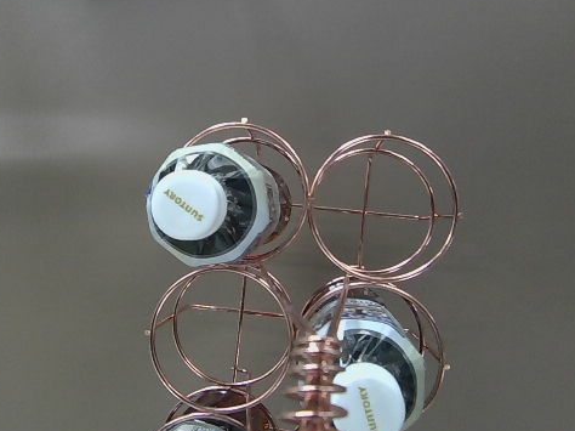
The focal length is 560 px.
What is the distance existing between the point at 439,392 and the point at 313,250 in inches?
6.68

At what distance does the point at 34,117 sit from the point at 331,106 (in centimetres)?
29.3

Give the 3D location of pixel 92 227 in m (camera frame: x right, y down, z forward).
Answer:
(-0.190, 0.012, 0.542)

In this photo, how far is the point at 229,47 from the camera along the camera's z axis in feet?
1.74

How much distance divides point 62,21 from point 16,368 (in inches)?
13.66

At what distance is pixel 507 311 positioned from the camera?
0.52m

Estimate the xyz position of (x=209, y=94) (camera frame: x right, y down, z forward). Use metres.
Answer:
(-0.075, -0.116, 0.533)

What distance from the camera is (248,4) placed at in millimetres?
530

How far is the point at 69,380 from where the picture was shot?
1.788 feet

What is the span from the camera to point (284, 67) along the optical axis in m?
0.53

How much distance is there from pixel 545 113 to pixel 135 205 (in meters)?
0.39

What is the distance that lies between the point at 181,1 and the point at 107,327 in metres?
0.32

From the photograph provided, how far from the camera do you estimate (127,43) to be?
53.8 cm

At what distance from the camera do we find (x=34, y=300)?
54.6 centimetres

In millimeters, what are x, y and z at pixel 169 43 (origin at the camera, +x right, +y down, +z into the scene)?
(-114, -166, 535)

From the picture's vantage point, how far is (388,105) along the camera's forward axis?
1.716ft

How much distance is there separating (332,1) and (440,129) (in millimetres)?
155

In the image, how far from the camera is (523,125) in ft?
1.69
